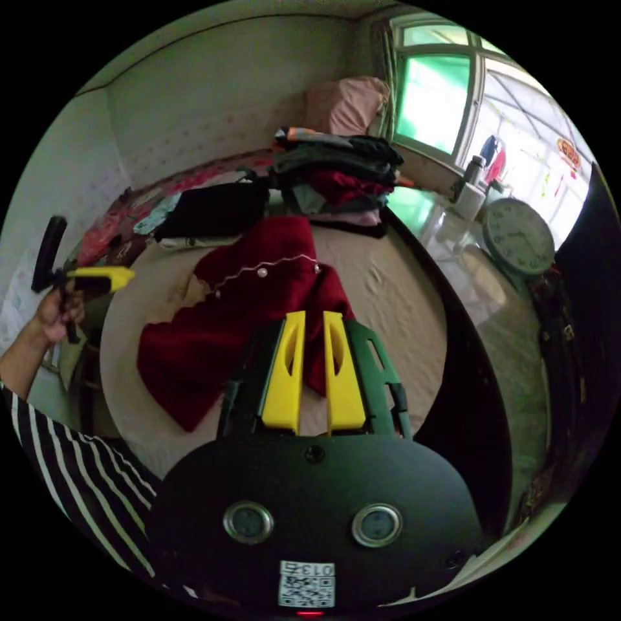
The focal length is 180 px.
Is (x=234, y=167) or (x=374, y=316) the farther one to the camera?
(x=234, y=167)

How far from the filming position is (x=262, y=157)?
5.764 feet

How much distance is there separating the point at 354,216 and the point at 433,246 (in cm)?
32.5

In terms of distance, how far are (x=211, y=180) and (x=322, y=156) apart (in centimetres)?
164.9

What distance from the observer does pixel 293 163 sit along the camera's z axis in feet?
1.56

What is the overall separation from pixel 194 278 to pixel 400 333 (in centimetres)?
62.0

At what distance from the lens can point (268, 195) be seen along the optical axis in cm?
70.7

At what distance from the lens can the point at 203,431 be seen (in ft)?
1.03

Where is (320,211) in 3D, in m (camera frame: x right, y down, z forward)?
(0.033, -0.401, 0.634)

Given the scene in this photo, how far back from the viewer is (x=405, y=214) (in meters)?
0.68

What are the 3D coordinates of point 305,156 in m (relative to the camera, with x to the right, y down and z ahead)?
(-0.023, -0.521, 0.462)

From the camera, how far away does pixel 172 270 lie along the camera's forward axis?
571 mm

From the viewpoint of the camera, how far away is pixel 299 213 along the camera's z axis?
61.8 cm

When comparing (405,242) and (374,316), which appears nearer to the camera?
(374,316)

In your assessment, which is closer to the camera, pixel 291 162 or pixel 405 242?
pixel 291 162

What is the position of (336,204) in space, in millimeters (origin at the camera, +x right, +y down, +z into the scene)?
(83, -373, 541)

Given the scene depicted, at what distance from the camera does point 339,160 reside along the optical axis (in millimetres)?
468

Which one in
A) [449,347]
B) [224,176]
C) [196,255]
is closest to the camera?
[449,347]

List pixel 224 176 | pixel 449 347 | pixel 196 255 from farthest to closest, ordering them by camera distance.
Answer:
pixel 224 176 → pixel 196 255 → pixel 449 347

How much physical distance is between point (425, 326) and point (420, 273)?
21.4cm

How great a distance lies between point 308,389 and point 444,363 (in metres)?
0.37

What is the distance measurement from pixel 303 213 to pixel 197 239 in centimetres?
44.4

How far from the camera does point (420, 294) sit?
521 millimetres
